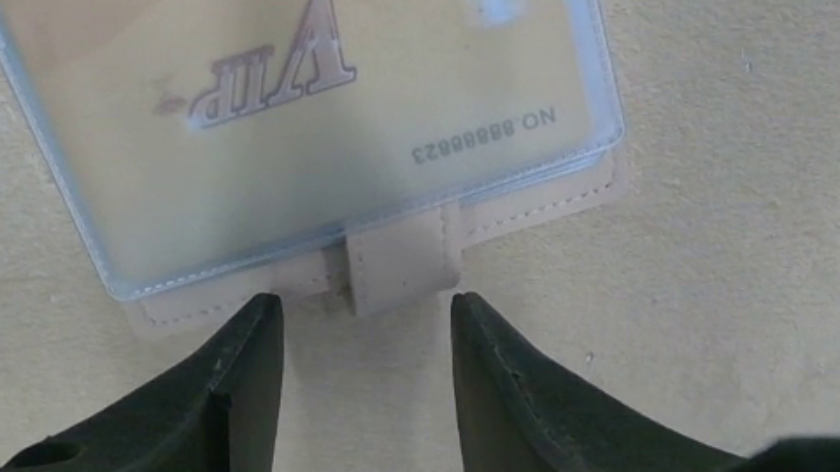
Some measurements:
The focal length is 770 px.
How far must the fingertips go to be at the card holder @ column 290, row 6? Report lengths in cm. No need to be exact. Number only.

6

